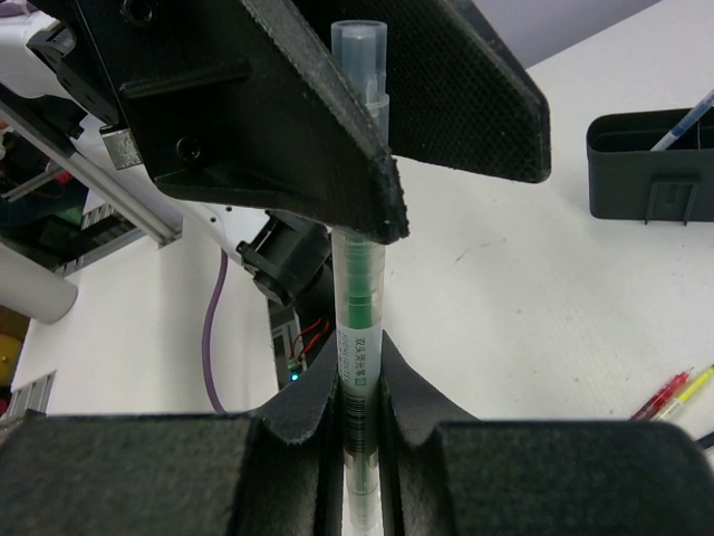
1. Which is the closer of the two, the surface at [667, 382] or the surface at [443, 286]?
Should be the surface at [667, 382].
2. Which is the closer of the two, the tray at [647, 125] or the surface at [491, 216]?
Should be the tray at [647, 125].
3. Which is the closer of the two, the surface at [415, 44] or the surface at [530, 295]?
Should be the surface at [415, 44].
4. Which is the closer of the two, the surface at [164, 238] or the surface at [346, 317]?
Should be the surface at [346, 317].
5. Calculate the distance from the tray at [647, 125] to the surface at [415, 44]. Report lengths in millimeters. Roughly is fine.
I get 432 mm.
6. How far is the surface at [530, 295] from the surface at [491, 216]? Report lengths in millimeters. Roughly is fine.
Approximately 117 mm.
